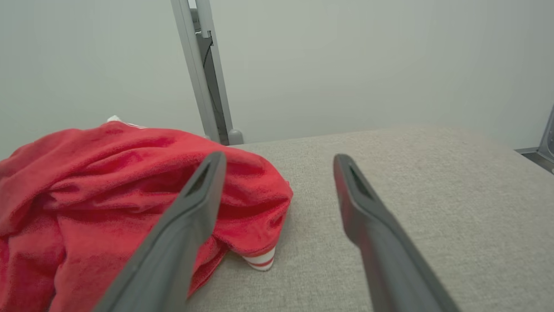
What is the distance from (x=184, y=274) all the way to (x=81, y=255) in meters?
0.098

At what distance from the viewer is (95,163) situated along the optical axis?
6.07 inches

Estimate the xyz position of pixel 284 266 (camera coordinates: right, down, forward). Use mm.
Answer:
(6, 85, 205)

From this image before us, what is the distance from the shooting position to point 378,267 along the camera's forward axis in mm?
66

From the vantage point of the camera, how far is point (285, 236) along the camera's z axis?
231 mm

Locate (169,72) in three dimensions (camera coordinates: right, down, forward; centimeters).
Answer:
(-25.8, -20.2, 66.7)

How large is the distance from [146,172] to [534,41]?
3.055 feet

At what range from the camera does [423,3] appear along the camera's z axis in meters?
0.620

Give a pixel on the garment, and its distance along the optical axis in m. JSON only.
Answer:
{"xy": [93, 198], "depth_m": 0.148}

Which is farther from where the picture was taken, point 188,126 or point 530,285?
point 188,126

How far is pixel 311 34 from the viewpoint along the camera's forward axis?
2.127 ft

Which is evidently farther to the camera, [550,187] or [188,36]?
[188,36]

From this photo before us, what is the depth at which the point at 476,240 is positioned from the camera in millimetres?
207

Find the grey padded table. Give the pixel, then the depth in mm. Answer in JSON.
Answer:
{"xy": [456, 228], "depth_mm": 221}

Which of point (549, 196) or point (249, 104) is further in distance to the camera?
point (249, 104)

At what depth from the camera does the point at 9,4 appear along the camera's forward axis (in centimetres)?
58.5

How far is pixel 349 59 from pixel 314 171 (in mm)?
459

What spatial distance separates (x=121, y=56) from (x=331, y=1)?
501 millimetres

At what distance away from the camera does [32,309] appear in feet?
0.444
